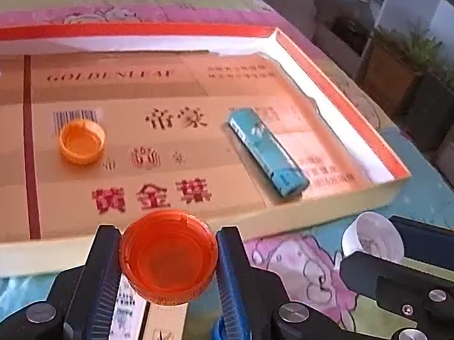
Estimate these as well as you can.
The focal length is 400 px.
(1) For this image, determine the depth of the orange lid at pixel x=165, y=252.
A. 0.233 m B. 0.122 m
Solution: B. 0.122 m
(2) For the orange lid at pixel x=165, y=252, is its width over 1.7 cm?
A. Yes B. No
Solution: A. Yes
